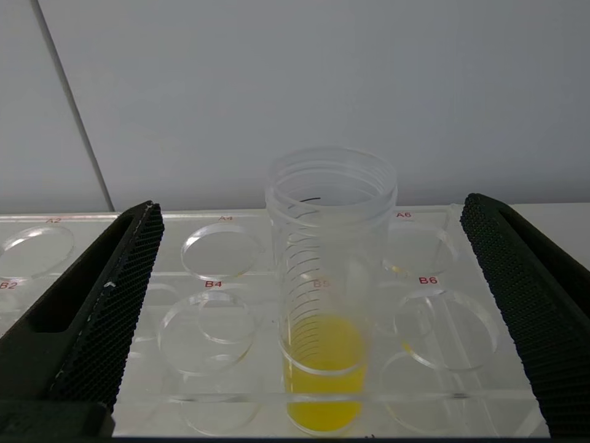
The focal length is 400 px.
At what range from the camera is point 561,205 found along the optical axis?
0.962 ft

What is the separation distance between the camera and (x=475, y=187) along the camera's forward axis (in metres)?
0.301

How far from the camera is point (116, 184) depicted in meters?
0.285

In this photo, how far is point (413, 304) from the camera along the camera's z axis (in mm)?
202

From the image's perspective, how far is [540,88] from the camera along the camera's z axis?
258 millimetres

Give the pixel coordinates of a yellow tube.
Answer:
[324, 319]

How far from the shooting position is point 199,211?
0.280 m

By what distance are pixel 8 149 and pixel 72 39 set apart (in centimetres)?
9.7

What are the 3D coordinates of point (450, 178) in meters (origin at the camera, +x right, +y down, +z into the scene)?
(0.113, -0.031, 0.295)

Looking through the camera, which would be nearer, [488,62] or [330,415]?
[330,415]

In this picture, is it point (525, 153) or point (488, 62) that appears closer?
point (488, 62)

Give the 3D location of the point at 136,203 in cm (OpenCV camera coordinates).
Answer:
(-11.9, -1.3, 29.4)

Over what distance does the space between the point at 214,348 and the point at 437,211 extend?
0.611ft

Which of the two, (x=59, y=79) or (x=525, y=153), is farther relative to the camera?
(x=525, y=153)

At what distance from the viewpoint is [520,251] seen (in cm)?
9.5

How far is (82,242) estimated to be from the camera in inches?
10.14

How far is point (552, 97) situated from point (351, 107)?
129mm

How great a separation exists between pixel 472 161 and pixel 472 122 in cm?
3.0
